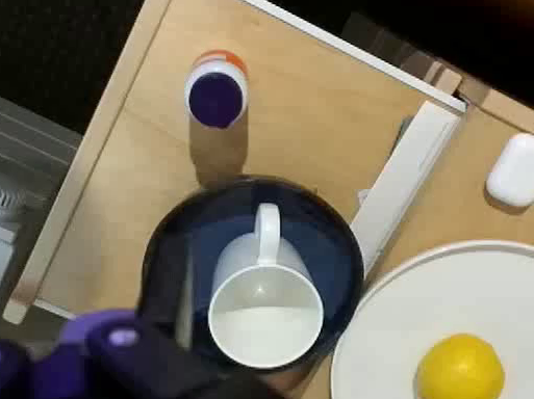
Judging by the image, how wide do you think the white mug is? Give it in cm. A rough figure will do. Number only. 9
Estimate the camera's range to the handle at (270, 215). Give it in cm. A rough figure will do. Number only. 63
